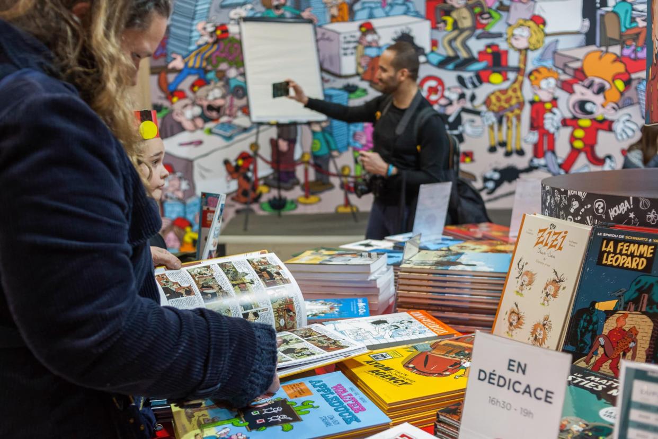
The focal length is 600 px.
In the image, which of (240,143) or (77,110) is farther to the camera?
(240,143)

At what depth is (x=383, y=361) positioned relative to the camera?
1.15m

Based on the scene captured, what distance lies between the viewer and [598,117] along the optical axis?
4.88 metres

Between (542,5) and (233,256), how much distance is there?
4.37m

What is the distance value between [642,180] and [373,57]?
4.00 metres

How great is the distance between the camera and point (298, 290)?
129 cm

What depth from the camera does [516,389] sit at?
2.30ft

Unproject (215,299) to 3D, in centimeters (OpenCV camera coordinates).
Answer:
(-24, 17, 124)

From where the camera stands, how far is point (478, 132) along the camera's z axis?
197 inches

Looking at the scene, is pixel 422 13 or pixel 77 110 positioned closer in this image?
pixel 77 110

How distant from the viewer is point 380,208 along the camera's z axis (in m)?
3.18

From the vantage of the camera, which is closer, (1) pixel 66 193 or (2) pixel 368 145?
(1) pixel 66 193

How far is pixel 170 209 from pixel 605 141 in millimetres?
3728

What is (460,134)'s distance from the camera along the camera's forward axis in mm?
5031

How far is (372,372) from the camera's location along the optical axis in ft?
3.56

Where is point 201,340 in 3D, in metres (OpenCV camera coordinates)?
(-0.17, 0.16, 0.78)

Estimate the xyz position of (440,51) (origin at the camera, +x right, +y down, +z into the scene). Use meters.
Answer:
(0.93, -1.40, 4.96)

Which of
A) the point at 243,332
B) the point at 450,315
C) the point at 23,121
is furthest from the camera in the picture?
the point at 450,315

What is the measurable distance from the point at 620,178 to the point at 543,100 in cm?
394

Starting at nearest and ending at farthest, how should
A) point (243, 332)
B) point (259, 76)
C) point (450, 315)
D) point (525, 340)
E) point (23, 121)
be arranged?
1. point (23, 121)
2. point (243, 332)
3. point (525, 340)
4. point (450, 315)
5. point (259, 76)

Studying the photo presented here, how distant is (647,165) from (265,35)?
2.85 m

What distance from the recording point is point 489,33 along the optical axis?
4.89 meters

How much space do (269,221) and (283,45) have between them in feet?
4.60
